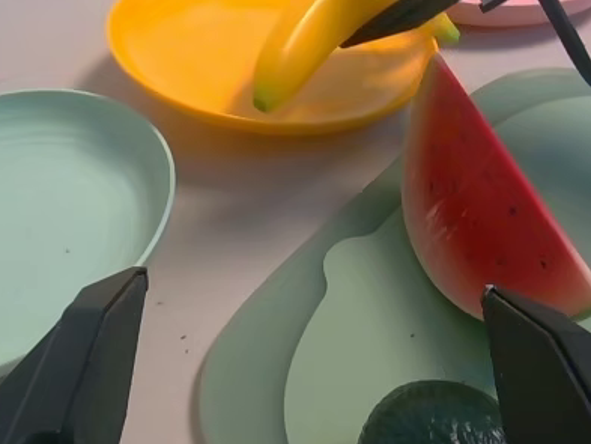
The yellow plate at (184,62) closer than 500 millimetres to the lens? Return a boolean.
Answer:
true
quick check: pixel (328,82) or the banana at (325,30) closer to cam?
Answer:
the banana at (325,30)
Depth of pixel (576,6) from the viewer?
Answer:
approx. 389 millimetres
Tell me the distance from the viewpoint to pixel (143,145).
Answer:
approx. 308 millimetres
